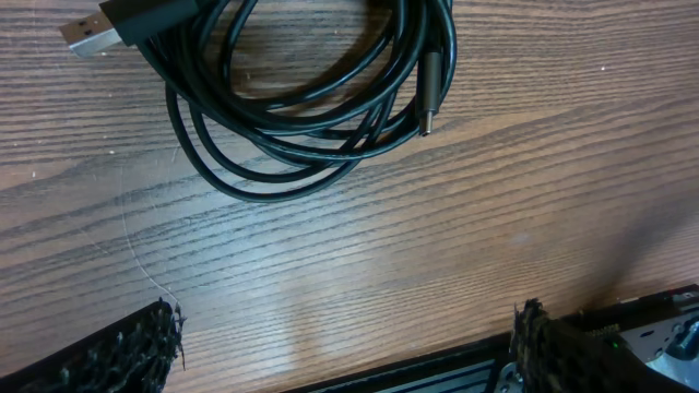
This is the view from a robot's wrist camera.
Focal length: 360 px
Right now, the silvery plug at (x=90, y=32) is 11.0 cm from the gripper tips.
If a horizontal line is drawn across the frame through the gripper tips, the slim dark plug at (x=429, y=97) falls above it.
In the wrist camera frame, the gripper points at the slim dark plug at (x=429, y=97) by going up.
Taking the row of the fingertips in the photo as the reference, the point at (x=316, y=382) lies below it.
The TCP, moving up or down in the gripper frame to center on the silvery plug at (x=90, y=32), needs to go 7.0 cm up.
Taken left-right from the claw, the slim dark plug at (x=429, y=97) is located 2.8 cm right.
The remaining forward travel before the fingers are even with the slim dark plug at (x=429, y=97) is 5.5 cm.
